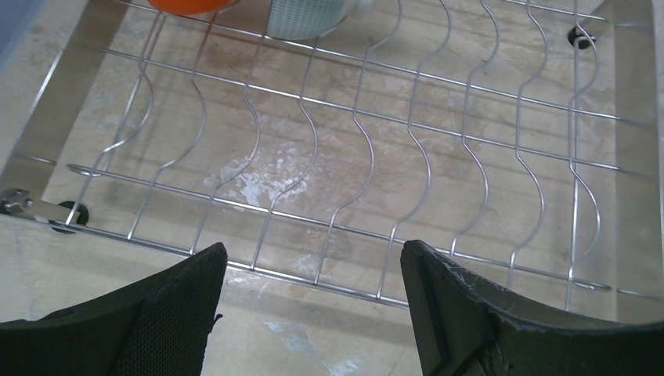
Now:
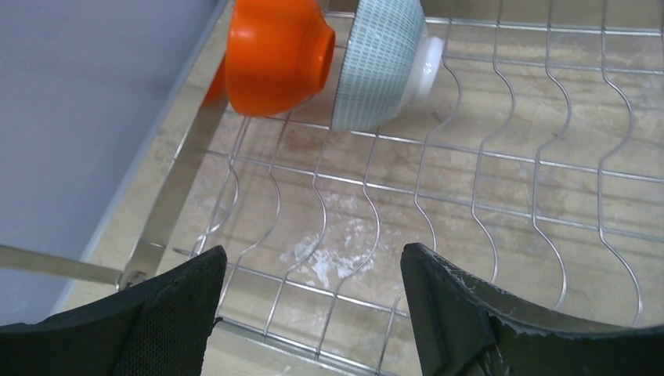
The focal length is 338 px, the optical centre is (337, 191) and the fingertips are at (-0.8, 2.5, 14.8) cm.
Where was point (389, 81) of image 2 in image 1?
out of view
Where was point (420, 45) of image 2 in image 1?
out of view
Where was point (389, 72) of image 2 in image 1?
out of view
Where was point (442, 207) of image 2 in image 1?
[376, 132]
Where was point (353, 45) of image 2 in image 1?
out of view
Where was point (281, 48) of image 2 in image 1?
out of view
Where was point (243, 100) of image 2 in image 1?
out of view
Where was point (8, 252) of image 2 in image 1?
out of view
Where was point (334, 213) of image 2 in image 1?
[265, 135]
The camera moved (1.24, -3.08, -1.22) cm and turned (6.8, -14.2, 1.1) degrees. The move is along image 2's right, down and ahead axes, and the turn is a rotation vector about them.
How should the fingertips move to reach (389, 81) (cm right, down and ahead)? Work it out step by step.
Same point in image 1: out of view, so can't triangulate
Depth ≈ 20.2 cm
Right of the camera = (x − centre x) × depth ÷ focal length = (389 − 337) × 20.2 ÷ 338 = 3.1 cm
Down from the camera = (y − centre y) × depth ÷ focal length = (81 − 191) × 20.2 ÷ 338 = -6.6 cm
From the fingertips = (right, down, depth) − fingertips = (3.1, -6.6, 20.2) − (-0.8, 2.5, 14.8) = (3.9, -9.1, 5.4) cm
Between the fingers? no
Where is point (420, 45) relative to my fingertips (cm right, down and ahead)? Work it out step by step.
Same point in image 1: out of view, so can't triangulate
Depth ≈ 20.6 cm
Right of the camera = (x − centre x) × depth ÷ focal length = (420 − 337) × 20.6 ÷ 338 = 5.1 cm
Down from the camera = (y − centre y) × depth ÷ focal length = (45 − 191) × 20.6 ÷ 338 = -8.9 cm
From the fingertips = (right, down, depth) − fingertips = (5.1, -8.9, 20.6) − (-0.8, 2.5, 14.8) = (5.9, -11.4, 5.8) cm
Between the fingers? no
